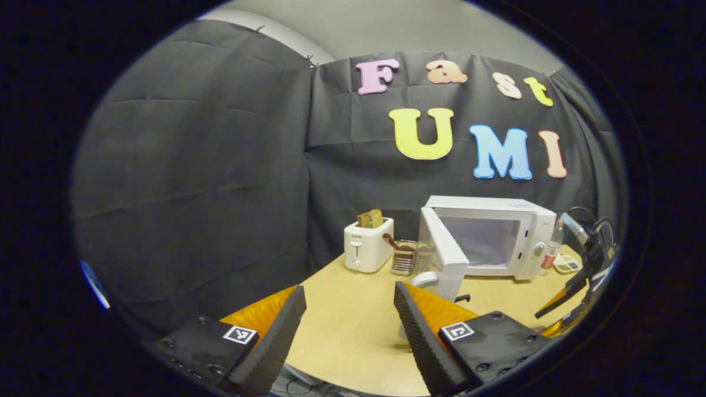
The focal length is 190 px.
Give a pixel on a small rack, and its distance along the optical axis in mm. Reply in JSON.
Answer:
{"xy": [404, 256], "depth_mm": 594}

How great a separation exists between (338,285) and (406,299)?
0.495 metres

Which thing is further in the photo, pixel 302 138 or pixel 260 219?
pixel 302 138

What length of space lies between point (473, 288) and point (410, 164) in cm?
72.6

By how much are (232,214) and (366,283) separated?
0.578m

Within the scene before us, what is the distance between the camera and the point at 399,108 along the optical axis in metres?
0.934

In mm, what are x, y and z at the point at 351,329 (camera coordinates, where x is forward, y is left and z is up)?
(328, 0, -341)

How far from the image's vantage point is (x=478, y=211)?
44.9cm

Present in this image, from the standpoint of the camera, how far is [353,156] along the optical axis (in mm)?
1023

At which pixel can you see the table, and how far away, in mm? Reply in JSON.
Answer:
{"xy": [353, 334], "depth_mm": 309}

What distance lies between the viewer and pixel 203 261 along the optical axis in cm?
47.6

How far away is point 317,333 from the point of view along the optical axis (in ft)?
1.015

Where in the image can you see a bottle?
(551, 246)

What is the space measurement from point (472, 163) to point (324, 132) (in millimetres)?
867

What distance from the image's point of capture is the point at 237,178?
641 mm

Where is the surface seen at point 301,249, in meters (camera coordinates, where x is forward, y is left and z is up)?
(1.014, 0.297, -0.332)

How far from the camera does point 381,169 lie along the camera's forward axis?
0.985m

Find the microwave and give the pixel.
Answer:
(491, 234)

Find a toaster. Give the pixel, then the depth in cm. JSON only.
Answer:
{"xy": [367, 244], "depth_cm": 59.2}

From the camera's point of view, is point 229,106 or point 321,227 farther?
point 321,227

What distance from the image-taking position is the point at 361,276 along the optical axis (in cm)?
59.4

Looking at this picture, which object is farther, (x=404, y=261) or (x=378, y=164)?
(x=378, y=164)
